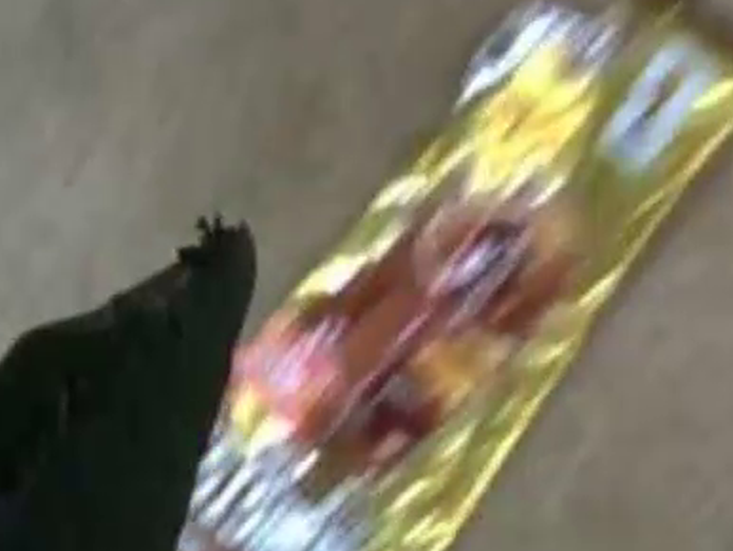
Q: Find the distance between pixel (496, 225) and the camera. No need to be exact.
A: 0.25m.
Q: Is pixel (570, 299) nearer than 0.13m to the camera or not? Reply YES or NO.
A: NO.
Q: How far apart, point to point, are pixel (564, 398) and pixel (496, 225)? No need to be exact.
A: 0.04m.
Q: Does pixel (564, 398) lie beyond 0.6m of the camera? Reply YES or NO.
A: NO.
